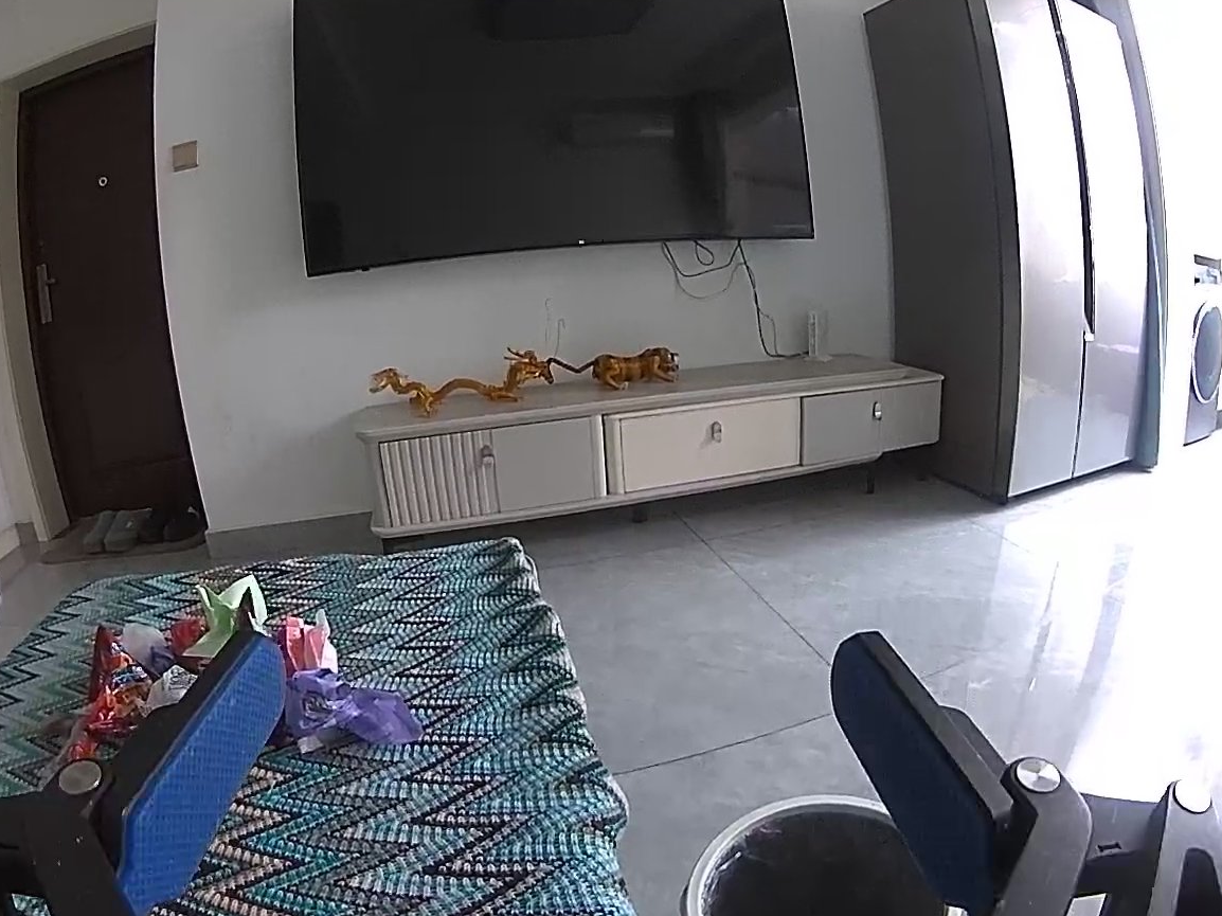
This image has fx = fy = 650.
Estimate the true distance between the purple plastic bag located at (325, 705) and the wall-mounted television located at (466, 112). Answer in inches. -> My estimate is 66.7 inches.
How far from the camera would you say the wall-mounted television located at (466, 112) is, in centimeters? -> The camera is 164.9 centimeters from the wall-mounted television located at (466, 112).
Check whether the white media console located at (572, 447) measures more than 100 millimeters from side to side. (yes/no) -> Yes
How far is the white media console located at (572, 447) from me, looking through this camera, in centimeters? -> Somewhere near 171.5 centimeters.
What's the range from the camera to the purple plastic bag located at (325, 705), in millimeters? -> Estimated at 380 millimeters.
